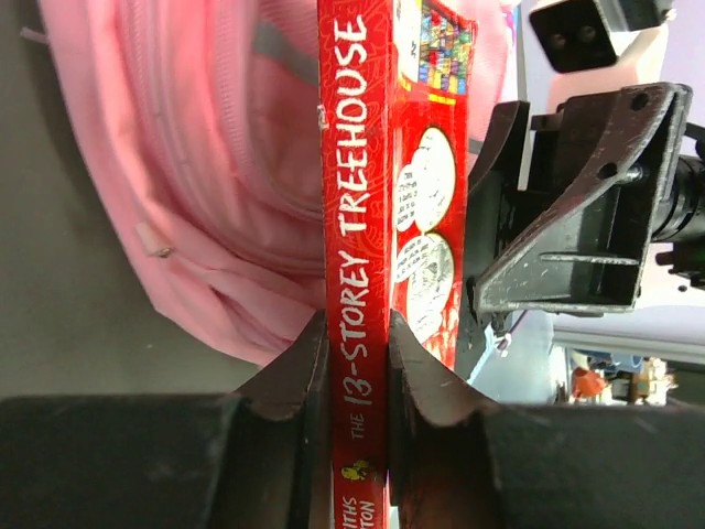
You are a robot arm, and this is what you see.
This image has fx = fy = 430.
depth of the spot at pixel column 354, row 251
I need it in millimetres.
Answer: 103 millimetres.
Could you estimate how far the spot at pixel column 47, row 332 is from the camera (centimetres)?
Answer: 15.6 centimetres.
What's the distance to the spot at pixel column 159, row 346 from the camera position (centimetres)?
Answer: The camera is 19.1 centimetres from the spot at pixel column 159, row 346.
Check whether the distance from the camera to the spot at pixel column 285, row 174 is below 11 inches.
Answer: Yes.
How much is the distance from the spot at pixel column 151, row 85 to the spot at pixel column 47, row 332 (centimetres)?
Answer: I'd say 9.7 centimetres.
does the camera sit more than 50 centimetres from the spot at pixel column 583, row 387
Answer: Yes.
